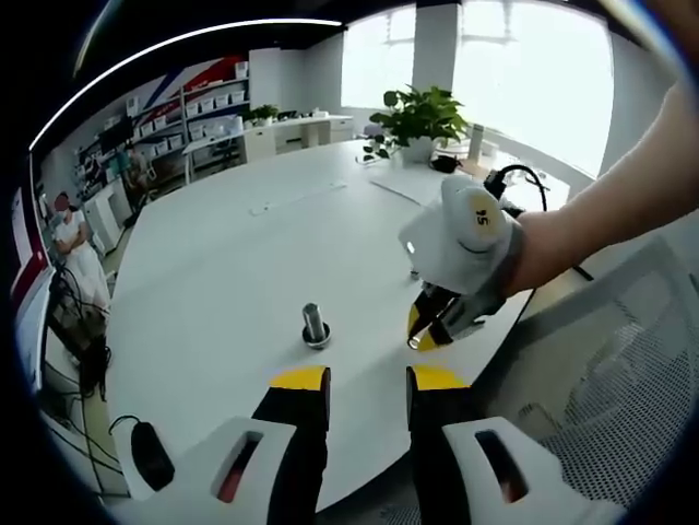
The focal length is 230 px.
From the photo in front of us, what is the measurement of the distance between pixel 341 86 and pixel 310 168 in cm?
403.2

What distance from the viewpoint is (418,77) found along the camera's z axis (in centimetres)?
218.0

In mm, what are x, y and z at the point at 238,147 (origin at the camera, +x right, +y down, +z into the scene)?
(-2252, -2119, 3292)

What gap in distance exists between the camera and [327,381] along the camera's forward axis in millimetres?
92

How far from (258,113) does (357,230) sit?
11.209 ft

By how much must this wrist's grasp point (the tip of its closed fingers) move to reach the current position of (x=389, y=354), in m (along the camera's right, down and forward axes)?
(0.034, 0.062, 0.154)

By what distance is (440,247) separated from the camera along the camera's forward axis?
135mm

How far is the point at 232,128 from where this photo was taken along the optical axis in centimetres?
237.1

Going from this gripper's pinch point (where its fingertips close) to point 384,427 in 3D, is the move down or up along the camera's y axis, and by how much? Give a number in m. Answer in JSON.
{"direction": "down", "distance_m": 0.125}

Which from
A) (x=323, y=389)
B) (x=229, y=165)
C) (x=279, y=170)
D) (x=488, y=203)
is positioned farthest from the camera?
(x=229, y=165)

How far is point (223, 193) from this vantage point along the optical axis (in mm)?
674

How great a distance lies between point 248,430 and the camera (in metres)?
0.052

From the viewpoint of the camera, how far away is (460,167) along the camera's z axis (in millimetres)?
944

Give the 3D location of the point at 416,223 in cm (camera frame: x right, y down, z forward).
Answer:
(3.7, -3.0, 15.9)

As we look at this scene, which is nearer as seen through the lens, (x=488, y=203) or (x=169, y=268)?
(x=488, y=203)

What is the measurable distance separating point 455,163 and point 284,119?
132.19 inches

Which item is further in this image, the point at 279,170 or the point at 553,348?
the point at 279,170

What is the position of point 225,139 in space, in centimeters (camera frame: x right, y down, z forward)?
(-178.1, -161.6, 224.3)

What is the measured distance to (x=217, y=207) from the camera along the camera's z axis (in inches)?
23.34

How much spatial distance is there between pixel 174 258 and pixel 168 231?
0.187m

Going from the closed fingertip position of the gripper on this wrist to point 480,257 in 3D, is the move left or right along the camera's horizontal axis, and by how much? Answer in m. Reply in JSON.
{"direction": "right", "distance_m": 0.071}

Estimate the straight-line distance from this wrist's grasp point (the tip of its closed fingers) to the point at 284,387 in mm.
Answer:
52

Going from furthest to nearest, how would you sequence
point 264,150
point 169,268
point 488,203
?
1. point 264,150
2. point 169,268
3. point 488,203

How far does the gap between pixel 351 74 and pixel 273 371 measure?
4.660m

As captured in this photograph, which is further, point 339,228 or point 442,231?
point 339,228

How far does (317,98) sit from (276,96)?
3.293ft

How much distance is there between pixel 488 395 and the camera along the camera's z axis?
0.240 meters
